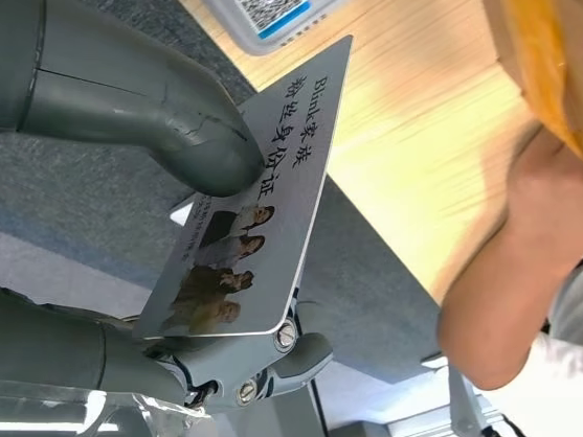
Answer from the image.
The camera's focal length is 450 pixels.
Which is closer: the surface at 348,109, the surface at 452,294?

the surface at 348,109

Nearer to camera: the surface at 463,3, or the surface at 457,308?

the surface at 463,3

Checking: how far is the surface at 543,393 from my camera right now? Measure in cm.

57.1 centimetres

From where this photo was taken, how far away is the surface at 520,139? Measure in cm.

34.4 centimetres

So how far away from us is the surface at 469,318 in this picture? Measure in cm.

49.3 centimetres

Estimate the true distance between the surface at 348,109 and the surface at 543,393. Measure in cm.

48.3 centimetres

